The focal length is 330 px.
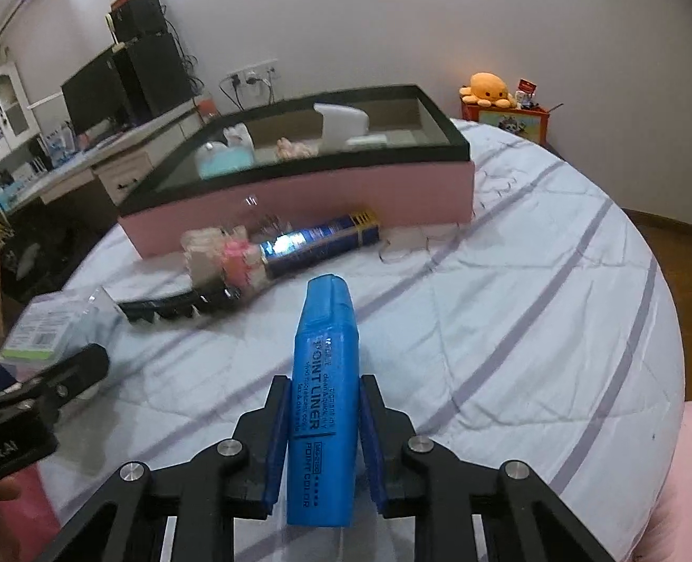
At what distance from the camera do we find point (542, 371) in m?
0.13

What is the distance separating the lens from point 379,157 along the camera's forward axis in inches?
7.70

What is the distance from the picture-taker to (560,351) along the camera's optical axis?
0.13 metres

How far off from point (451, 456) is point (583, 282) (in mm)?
157

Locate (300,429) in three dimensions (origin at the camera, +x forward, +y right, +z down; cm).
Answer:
(9.7, -1.4, 4.8)

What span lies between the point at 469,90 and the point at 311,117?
95.5 centimetres

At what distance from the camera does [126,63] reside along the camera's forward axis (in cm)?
83.6

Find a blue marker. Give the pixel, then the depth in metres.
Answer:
[324,392], 0.104 metres

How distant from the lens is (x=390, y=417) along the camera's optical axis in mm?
88

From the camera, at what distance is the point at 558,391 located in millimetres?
119

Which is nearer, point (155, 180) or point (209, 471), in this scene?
point (209, 471)

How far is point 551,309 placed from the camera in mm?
152

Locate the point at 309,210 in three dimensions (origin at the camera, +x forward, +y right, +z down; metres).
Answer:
(0.223, -0.025, -0.050)

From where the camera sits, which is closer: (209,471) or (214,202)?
(209,471)

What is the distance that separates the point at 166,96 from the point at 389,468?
1480mm

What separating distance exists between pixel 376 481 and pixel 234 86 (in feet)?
5.16

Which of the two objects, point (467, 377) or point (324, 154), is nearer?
point (467, 377)

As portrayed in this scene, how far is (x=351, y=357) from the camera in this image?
11.3 cm
